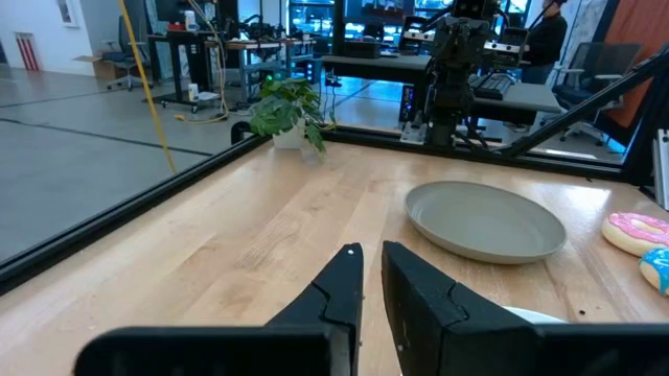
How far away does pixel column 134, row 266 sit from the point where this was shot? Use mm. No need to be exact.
335

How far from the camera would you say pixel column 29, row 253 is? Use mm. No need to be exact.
325

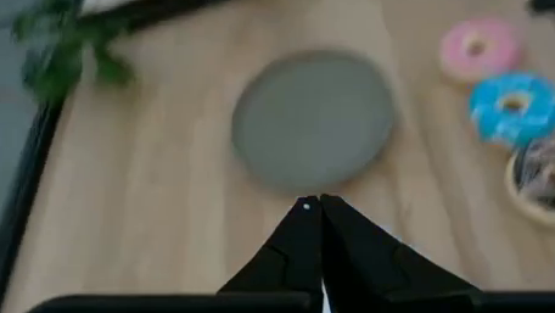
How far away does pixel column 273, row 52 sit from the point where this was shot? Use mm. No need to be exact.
558

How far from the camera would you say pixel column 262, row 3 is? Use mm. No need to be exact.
619

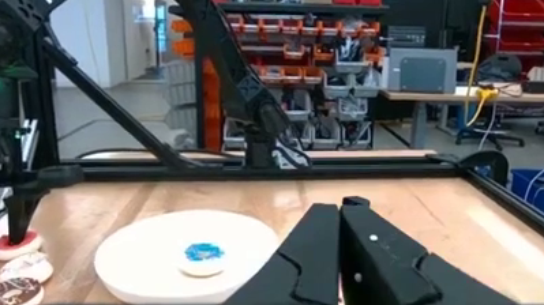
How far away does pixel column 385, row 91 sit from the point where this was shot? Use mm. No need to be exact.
2268

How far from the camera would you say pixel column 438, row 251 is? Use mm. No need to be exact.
533

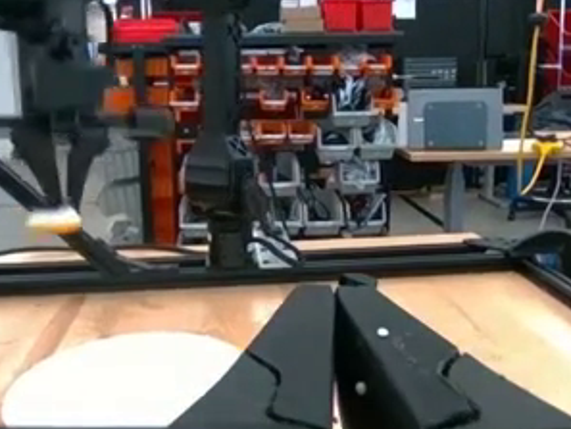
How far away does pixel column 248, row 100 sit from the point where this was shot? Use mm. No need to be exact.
2294

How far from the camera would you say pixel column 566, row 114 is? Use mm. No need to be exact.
2787

